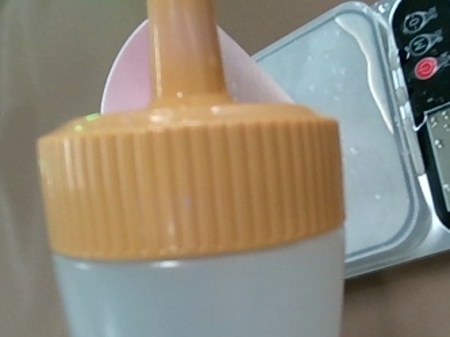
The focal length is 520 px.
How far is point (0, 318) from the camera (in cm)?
49.3
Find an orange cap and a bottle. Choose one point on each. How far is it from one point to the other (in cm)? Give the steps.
Orange cap: at (202, 173), depth ≈ 7.4 cm
Bottle: at (196, 207), depth ≈ 7.5 cm
Difference in the image plane ≈ 0.5 cm
Depth difference = 7.5 − 7.4 = 0.1 cm
Distance = √(difference in the image plane² + depth difference²) = √(0.5² + 0.1²) = 0.5 cm
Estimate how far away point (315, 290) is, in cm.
14.0
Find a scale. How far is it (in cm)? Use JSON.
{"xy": [412, 72], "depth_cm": 27.0}
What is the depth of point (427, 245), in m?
0.251
